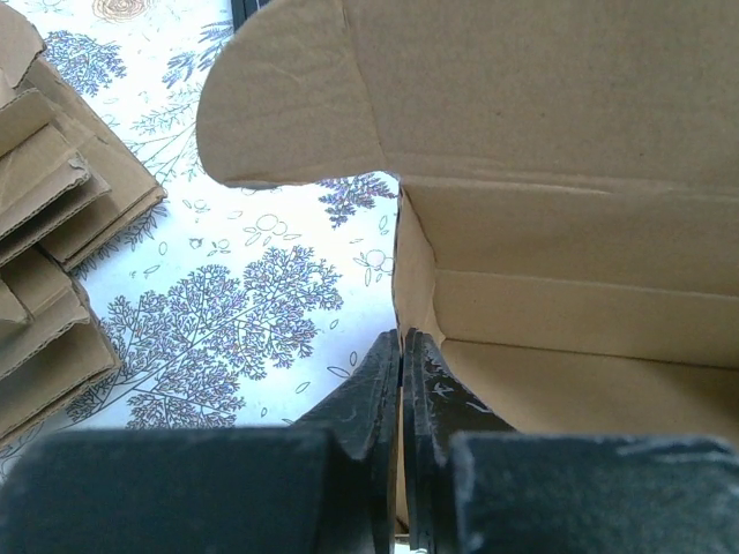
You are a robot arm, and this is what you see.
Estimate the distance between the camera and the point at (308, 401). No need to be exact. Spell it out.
nine inches
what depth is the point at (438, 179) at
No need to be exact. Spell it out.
four inches
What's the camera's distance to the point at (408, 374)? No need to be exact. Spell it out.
four inches
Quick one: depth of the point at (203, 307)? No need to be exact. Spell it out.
ten inches
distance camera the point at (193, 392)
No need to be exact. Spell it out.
nine inches
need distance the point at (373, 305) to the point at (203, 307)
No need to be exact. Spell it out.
three inches
